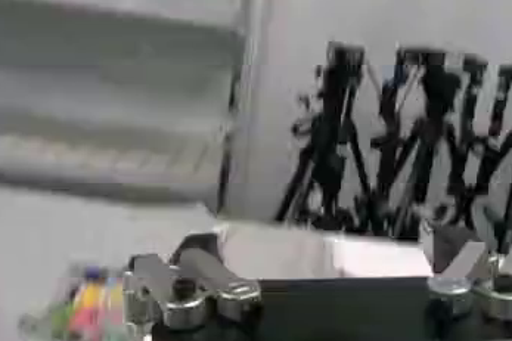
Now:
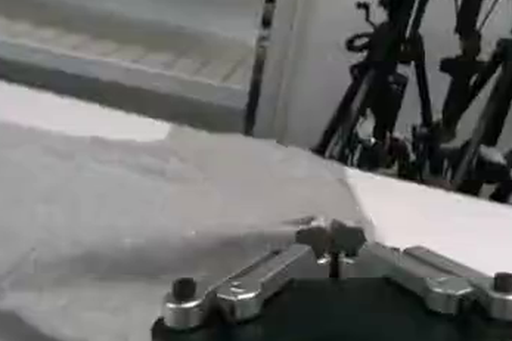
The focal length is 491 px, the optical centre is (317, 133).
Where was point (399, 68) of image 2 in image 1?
[338, 148]
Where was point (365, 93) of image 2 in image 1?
[312, 171]
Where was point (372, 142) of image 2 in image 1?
[322, 211]
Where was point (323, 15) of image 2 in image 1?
[269, 105]
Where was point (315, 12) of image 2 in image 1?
[261, 103]
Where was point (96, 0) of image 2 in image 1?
[66, 109]
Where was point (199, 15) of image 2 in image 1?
[162, 115]
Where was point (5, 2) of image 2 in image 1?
out of view
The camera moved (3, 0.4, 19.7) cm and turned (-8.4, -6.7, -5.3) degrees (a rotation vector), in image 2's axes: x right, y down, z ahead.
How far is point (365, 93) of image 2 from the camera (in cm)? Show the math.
In image 1: (312, 171)
Lens distortion: small
Corrected for the turn = (312, 171) rotated by (8.4, 6.7, 5.3) degrees = (369, 101)
Parallax in y = 101 − 93 = 8 px, too small to triangulate
Estimated depth ≈ 94.0 cm
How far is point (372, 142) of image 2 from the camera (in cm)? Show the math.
In image 1: (322, 211)
Lens distortion: small
Corrected for the turn = (322, 211) rotated by (8.4, 6.7, 5.3) degrees = (375, 141)
Parallax in x = 375 − 372 = 3 px, too small to triangulate
Estimated depth ≈ 94.2 cm
